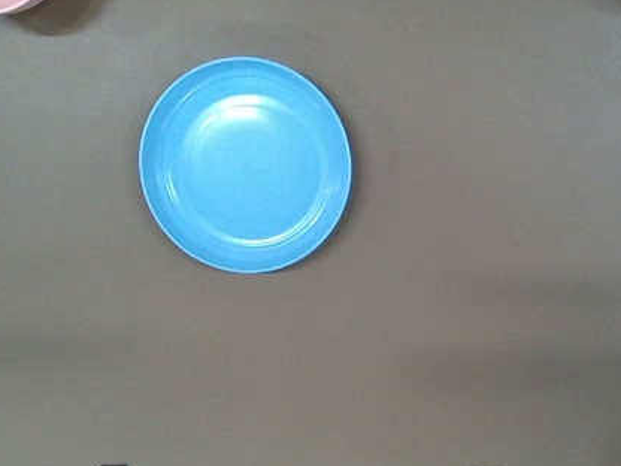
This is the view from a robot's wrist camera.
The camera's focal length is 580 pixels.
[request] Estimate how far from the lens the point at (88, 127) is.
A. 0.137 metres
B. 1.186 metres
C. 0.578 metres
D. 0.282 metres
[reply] C
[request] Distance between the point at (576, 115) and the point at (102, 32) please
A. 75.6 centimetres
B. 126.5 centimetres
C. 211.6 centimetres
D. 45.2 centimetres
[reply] D
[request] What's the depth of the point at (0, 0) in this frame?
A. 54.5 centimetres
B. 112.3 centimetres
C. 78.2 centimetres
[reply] A
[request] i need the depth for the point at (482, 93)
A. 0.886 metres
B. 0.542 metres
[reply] B
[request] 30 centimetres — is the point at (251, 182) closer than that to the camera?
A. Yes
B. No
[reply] B
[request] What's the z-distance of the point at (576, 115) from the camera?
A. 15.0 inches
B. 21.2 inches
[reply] B
